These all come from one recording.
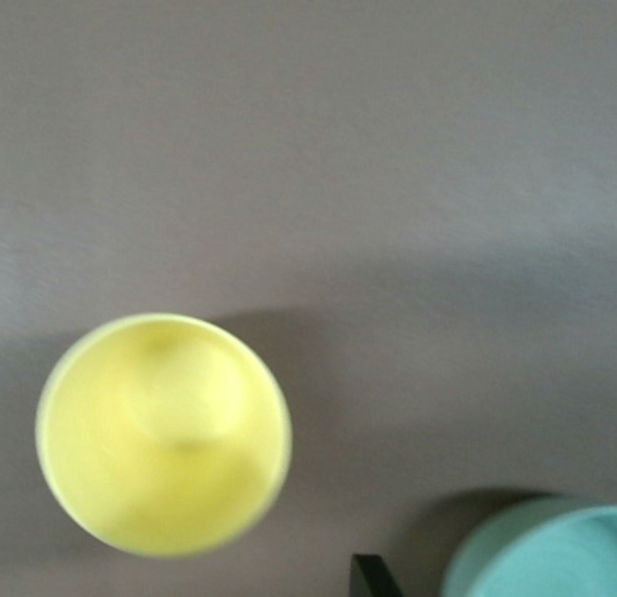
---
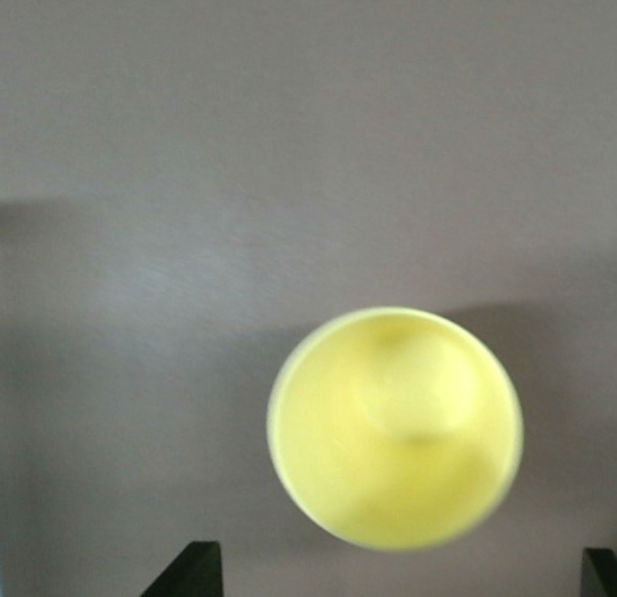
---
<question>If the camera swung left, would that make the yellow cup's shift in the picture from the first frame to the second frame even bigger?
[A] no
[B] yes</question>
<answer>[B] yes</answer>
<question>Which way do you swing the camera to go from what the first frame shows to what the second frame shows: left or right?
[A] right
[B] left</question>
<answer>[B] left</answer>
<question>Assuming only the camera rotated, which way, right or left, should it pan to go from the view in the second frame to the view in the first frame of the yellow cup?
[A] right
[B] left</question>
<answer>[A] right</answer>
